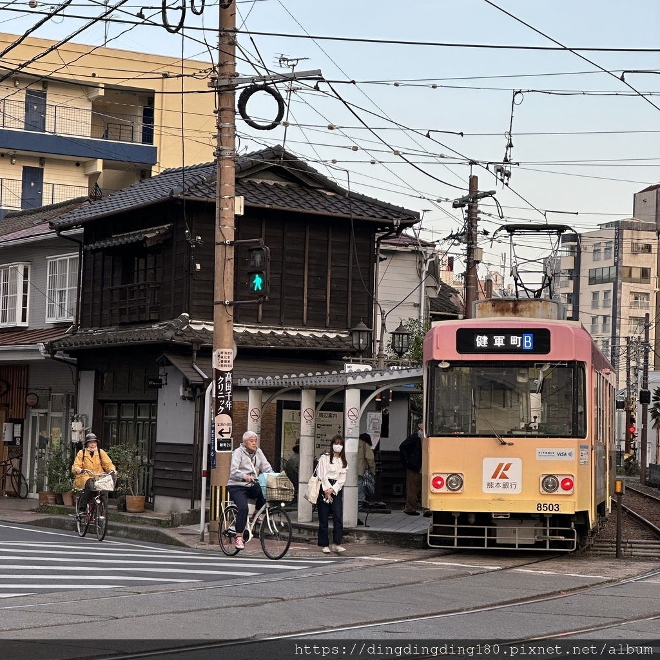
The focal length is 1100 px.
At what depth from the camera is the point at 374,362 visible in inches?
1045

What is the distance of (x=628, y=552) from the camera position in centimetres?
1742

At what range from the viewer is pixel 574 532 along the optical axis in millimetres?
15844

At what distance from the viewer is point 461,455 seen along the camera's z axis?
15898mm

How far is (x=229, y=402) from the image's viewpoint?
17781mm

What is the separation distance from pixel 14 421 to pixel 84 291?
6.31 m

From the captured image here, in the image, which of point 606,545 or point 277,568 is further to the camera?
point 606,545

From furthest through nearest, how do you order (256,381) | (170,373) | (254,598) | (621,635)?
(170,373) → (256,381) → (254,598) → (621,635)

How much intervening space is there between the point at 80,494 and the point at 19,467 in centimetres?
1300

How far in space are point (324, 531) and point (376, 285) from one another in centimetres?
1224

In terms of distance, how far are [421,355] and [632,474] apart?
108 feet

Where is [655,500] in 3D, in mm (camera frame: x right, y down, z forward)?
(9665, 5057, 32750)

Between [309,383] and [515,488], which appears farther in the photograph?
[309,383]

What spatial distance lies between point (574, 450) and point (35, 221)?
26.1 meters

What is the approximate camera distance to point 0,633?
9125 millimetres

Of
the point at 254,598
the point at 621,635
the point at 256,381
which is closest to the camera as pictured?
the point at 621,635

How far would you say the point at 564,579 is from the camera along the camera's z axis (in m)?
13.7

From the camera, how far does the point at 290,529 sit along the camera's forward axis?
16297mm

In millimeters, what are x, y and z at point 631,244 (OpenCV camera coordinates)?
(20232, -5734, 74125)

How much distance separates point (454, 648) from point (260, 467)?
8.35 metres

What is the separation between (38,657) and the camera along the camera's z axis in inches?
319

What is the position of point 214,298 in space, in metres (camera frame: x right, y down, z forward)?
(-1.84, -0.50, 17.66)

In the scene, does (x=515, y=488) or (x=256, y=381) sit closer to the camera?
(x=515, y=488)
